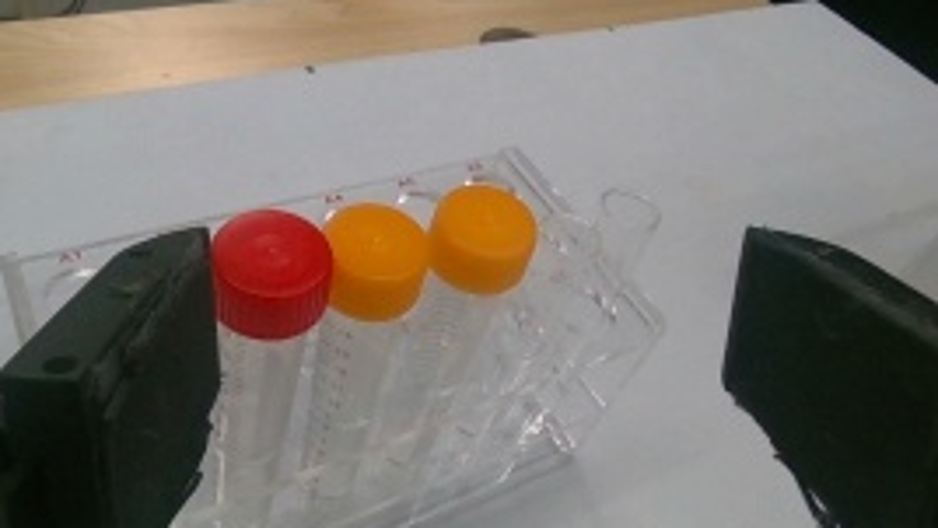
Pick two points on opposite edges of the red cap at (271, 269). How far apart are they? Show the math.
Physical size ≈ 2.2 cm
Opposite edges: (271, 211), (271, 337)
Size in pixels = 337 − 211 = 126 px
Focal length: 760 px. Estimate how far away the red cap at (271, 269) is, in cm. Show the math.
Distance = focal length × physical size / size in pixels = 760 × 2.2 / 126 = 13.3 cm
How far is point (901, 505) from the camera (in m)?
0.072
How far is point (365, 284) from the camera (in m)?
0.135
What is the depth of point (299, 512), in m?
0.210
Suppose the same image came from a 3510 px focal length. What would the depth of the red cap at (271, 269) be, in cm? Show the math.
Distance = focal length × physical size / size in pixels = 3510 × 2.2 / 126 = 61.3 cm
